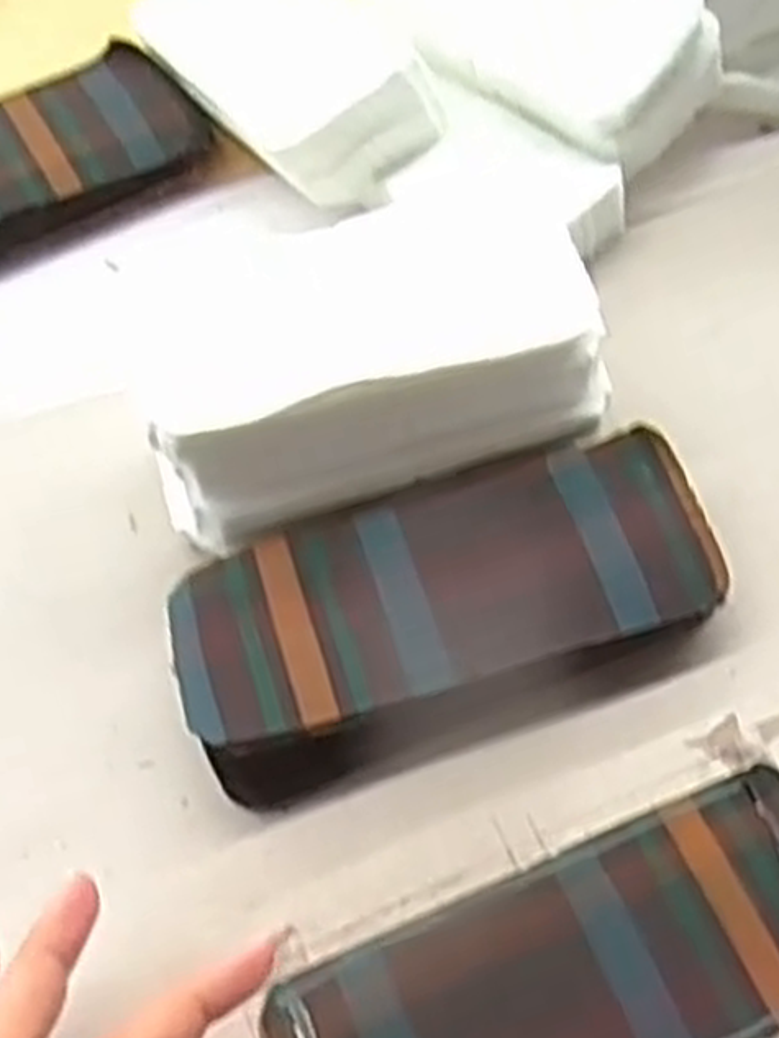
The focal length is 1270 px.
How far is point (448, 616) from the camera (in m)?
0.40
